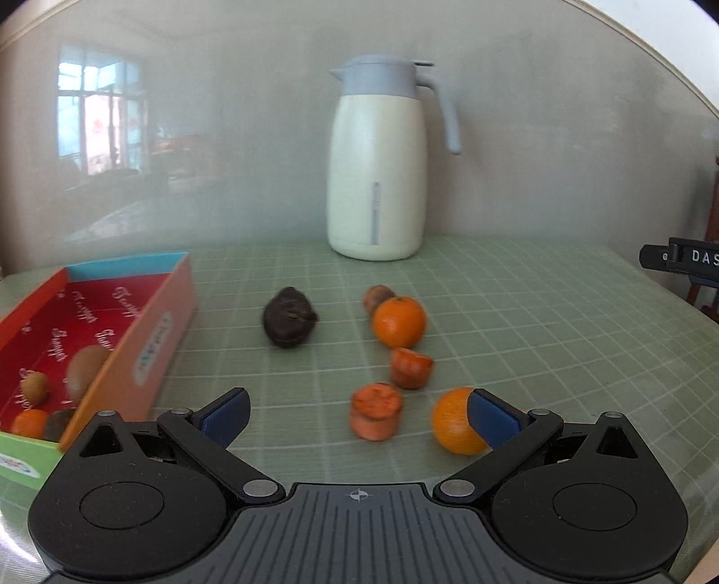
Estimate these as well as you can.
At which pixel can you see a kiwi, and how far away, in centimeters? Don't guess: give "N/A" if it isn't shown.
(86, 369), 15cm
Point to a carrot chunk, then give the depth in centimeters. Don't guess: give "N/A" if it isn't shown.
(376, 417), 17cm
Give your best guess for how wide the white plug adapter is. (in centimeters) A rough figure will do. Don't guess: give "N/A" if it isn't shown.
N/A
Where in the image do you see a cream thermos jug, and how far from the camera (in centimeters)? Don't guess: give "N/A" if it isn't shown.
(376, 180), 37cm
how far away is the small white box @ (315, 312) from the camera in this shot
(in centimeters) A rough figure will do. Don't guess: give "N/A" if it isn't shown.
N/A
